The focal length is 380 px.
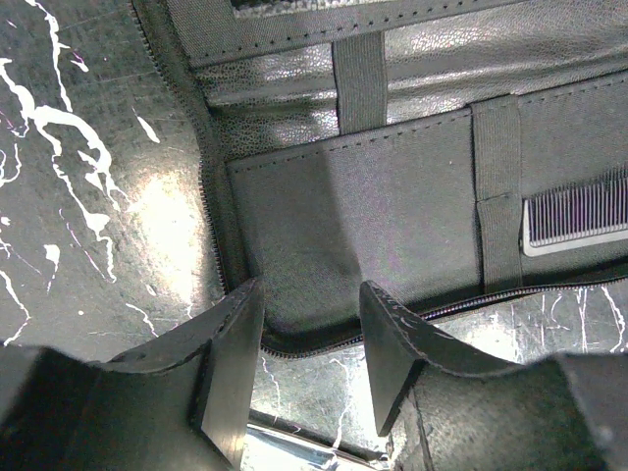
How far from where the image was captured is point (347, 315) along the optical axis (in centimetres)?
16.5

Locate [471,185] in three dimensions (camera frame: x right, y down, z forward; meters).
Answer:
(0.062, -0.021, 0.152)

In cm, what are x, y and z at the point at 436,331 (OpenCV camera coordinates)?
(2.9, 2.2, 9.3)

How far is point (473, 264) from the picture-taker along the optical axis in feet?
0.541

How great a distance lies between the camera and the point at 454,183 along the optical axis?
15.0cm

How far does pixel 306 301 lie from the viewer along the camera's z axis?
0.160m

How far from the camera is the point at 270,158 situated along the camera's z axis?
0.451ft

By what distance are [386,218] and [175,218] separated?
81 mm

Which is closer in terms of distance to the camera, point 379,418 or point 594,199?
point 379,418

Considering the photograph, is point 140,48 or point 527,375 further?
point 140,48

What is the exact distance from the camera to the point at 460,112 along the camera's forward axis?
0.142 metres

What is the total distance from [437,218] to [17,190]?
0.156 meters

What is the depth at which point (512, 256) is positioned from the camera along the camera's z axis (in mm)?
163

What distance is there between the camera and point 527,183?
15.3cm

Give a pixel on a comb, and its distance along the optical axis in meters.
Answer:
(579, 211), 0.160 meters

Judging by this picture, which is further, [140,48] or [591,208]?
[591,208]

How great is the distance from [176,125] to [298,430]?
0.488ft

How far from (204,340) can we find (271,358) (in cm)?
9.1
